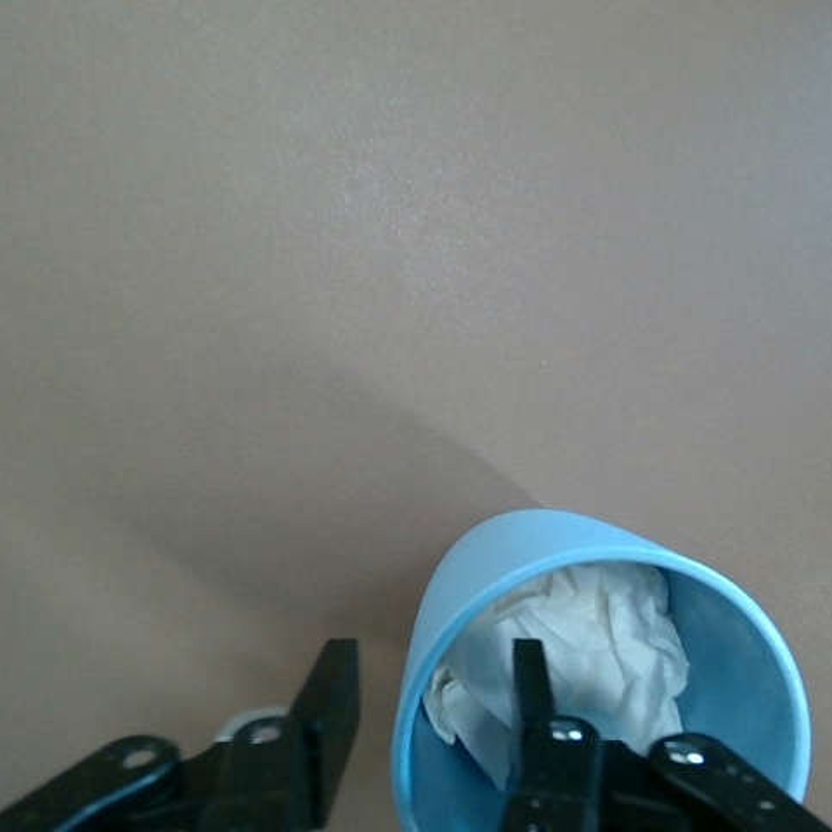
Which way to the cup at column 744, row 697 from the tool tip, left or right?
Right
